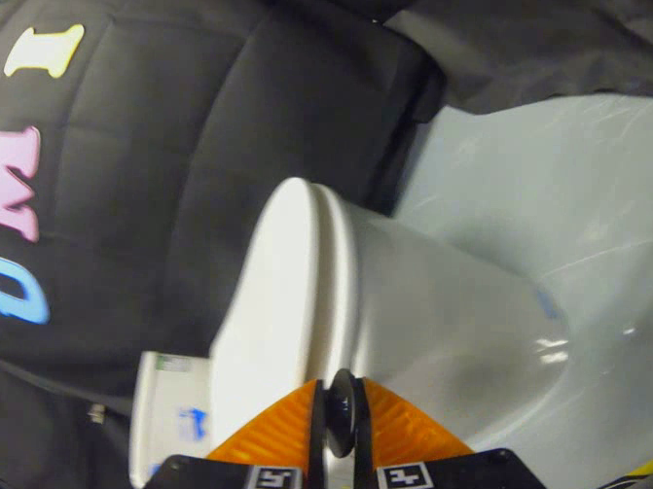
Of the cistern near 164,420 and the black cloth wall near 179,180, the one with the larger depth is the black cloth wall.
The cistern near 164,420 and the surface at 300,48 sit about 101cm from each other.
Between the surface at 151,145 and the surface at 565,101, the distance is 90cm.
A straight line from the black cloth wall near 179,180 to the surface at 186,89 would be 27cm long.
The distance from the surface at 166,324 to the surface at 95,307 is 27cm.
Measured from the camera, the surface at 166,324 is 94cm away.
